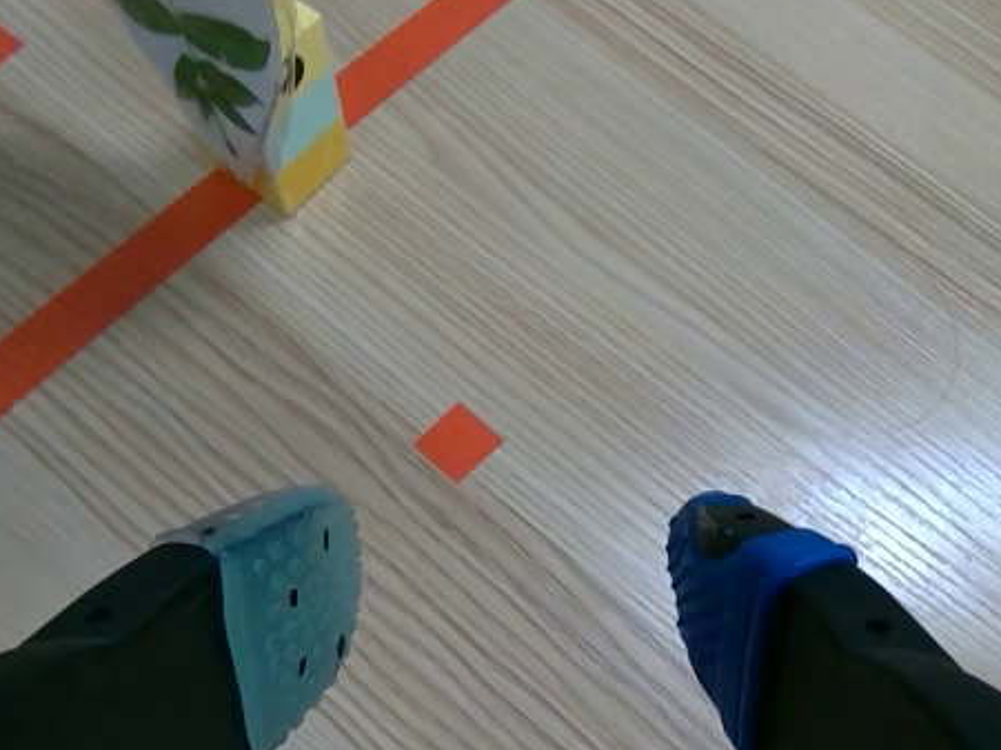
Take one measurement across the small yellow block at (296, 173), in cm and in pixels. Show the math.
True size: about 3.5 cm
Opposite edges: (267, 202), (343, 127)
Size in pixels = sqrt((343 - 267)^2 + (202 - 127)^2) = 107 px
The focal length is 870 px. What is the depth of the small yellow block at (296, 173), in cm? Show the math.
Depth = focal length * true size / size in pixels = 870 * 3.5 / 107 = 28.5 cm
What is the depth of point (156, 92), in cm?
29.5
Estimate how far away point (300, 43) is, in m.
0.238
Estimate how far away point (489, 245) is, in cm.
29.2
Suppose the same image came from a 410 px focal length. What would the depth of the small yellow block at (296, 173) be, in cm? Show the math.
Depth = focal length * true size / size in pixels = 410 * 3.5 / 107 = 13.4 cm
